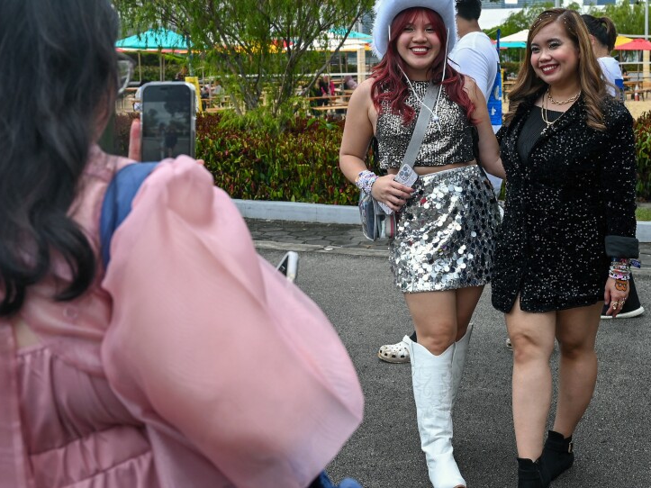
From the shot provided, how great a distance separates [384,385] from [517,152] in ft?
5.64

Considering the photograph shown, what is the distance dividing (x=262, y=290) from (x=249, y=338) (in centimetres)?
8

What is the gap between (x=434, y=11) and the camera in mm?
3723

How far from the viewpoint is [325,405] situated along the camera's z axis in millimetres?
1335

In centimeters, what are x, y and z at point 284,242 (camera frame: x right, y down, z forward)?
(-35, -1, 827)

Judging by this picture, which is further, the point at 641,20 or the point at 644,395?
the point at 641,20

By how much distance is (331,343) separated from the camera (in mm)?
1423

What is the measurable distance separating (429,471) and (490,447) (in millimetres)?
452

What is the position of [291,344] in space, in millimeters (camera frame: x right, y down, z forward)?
(-48, 140, 1331)

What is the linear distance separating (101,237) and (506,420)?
3.34m

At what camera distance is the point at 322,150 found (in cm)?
949

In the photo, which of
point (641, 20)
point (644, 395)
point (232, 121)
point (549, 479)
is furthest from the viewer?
point (641, 20)

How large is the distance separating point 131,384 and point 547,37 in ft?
8.34

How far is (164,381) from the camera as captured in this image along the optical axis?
4.06ft

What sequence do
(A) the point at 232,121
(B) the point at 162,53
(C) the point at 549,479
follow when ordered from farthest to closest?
1. (B) the point at 162,53
2. (A) the point at 232,121
3. (C) the point at 549,479

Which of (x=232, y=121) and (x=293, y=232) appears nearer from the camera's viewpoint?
(x=293, y=232)

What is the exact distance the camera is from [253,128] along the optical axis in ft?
36.5

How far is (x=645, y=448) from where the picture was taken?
4.00 metres

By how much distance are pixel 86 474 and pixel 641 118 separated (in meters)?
9.74

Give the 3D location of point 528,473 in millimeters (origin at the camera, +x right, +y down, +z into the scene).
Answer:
(712, 805, 3372)

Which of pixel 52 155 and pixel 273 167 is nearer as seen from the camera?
pixel 52 155

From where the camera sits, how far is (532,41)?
3.47m

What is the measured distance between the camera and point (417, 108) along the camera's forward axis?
372cm
